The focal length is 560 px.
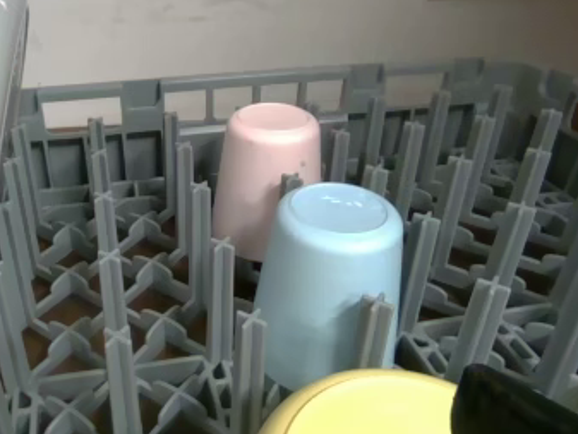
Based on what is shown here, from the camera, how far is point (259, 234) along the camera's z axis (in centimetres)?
35.3

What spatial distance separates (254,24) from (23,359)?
44.0cm

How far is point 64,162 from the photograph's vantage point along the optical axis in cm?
43.1

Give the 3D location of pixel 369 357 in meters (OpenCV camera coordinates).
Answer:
(0.033, 0.061, 0.255)

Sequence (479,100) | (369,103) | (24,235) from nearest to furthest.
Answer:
(24,235), (369,103), (479,100)

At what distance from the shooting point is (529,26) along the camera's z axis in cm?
68.9

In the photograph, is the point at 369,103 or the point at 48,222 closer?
the point at 48,222

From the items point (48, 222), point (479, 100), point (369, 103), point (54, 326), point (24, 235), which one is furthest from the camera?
point (479, 100)

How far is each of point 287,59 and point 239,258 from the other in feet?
1.071

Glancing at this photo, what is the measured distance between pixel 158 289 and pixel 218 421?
0.109 meters

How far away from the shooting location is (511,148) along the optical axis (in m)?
0.542

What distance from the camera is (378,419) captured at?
0.624 ft

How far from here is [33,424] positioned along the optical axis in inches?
9.93

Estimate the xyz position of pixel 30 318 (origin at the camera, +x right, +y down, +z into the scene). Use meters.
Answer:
(-0.151, 0.060, 0.308)

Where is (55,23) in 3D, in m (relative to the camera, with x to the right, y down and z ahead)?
(-0.237, -0.198, 0.526)

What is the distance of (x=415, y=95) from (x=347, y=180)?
11.2 centimetres

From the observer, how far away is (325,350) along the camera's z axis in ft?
0.870

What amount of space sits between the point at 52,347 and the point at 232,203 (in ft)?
0.453

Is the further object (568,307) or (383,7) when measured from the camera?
(383,7)

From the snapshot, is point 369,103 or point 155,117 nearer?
point 155,117

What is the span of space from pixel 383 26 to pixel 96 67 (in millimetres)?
319

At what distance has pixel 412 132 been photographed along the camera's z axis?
399mm

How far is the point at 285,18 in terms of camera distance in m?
0.597
